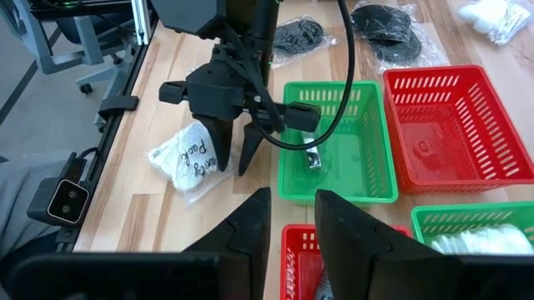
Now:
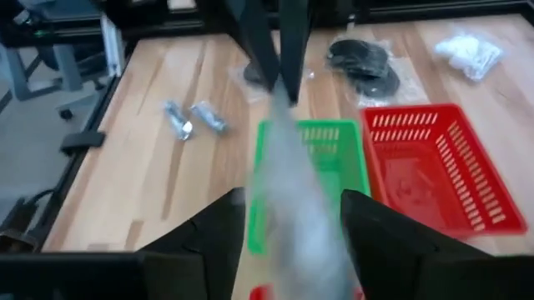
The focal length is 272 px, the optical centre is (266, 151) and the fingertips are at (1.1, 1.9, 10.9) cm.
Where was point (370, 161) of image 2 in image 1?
[392, 120]
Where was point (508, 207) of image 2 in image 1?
[523, 161]
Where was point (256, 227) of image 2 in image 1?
[285, 175]
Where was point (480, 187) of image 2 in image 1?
[496, 144]
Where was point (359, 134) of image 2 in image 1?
[380, 97]
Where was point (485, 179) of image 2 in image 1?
[501, 137]
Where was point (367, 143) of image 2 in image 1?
[388, 105]
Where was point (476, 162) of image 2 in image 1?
[495, 121]
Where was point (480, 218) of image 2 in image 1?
[493, 172]
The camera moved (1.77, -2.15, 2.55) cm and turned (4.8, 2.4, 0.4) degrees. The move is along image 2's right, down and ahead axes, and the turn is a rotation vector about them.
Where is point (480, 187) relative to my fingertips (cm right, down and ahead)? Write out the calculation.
In image 1: (496, 144)
Lens distortion: small
Without the rotation = (496, 144) rotated by (-4.8, -2.4, -0.4) degrees = (477, 165)
Shift in y = 165 - 187 = -22 px
Pixels from centre = 165 - 151 = 14 px
Depth = (focal length * move down - pixels from centre * move ahead) / shift = (272 * (-2.15) - 14 * 2.55) / (-22) = (-584.8 - 35.7) / (-22) = -620.5 / (-22) = 28.2 cm
Right of the camera ≈ 22.5 cm
Down from the camera ≈ 3.8 cm
From the fingertips = (right, down, depth) - fingertips = (22.5, 3.8, 28.2) - (1.1, 1.9, 10.9) = (21.4, 1.9, 17.3) cm
Would the fingertips close on that exact spot? no
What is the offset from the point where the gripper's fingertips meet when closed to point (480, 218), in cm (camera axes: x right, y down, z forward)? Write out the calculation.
In image 1: (493, 172)
Lens distortion: small
Without the rotation = (493, 172) rotated by (-4.8, -2.4, -0.4) degrees = (477, 193)
Shift in y = 193 - 218 = -25 px
Pixels from centre = 193 - 151 = 42 px
Depth = (focal length * move down - pixels from centre * move ahead) / shift = (272 * (-2.15) - 42 * 2.55) / (-25) = (-584.8 - 107.1) / (-25) = -691.9 / (-25) = 27.7 cm
Right of the camera ≈ 22.1 cm
Down from the camera ≈ 7.0 cm
From the fingertips = (right, down, depth) - fingertips = (22.1, 7.0, 27.7) - (1.1, 1.9, 10.9) = (21.0, 5.1, 16.8) cm
Would the fingertips close on that exact spot? no
